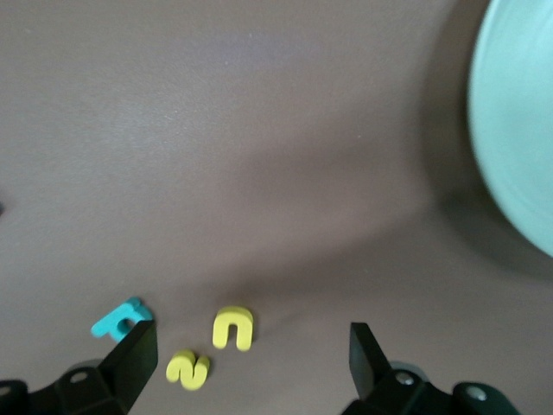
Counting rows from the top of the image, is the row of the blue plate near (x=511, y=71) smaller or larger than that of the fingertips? The row number is smaller for the blue plate near (x=511, y=71).
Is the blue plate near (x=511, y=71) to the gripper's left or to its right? Right for the blue plate.
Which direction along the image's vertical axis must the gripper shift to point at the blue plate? Move up in the image.
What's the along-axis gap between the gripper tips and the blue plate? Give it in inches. Approximately 0.8 inches.
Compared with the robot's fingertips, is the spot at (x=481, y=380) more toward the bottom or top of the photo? The spot at (x=481, y=380) is closer to the bottom edge than the robot's fingertips.
